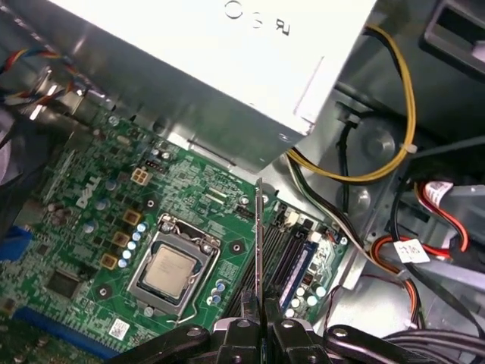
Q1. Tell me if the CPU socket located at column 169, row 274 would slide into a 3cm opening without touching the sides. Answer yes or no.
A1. no

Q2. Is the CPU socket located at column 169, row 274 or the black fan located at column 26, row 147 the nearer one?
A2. black fan

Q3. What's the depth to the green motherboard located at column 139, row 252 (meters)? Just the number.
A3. 0.226

